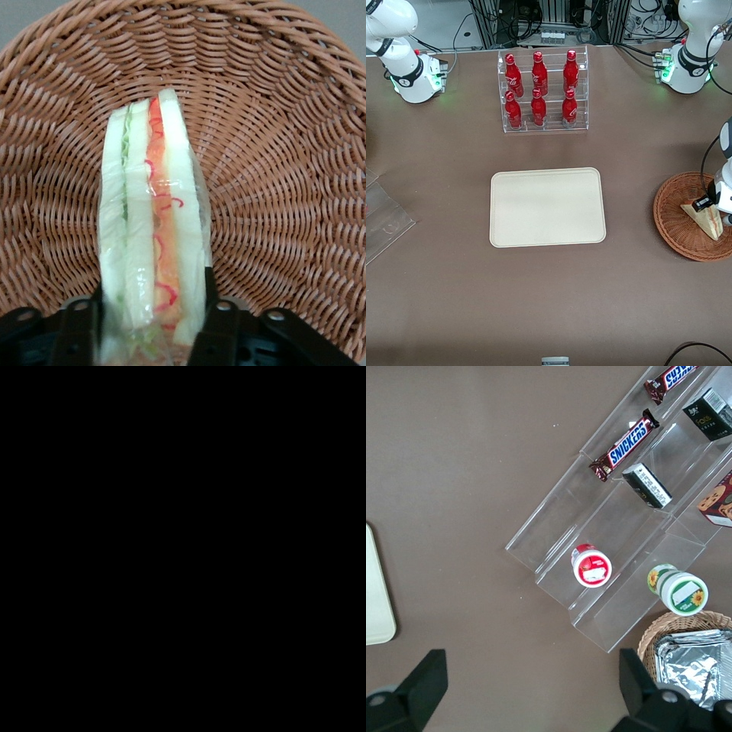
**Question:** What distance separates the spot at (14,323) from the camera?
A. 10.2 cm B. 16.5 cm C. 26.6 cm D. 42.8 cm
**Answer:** A

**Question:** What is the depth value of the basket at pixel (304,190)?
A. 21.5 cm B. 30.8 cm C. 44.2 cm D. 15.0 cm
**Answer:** A

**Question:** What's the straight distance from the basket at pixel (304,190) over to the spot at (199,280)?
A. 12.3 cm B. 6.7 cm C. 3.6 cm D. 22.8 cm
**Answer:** A

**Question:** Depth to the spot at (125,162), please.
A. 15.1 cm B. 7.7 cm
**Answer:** A

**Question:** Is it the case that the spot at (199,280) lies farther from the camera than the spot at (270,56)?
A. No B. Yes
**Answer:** A

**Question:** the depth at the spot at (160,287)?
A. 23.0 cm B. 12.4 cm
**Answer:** B

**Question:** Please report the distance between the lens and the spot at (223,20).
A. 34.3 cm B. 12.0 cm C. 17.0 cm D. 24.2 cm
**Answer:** C

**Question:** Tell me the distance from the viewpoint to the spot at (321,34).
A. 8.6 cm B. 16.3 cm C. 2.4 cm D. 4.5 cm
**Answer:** B

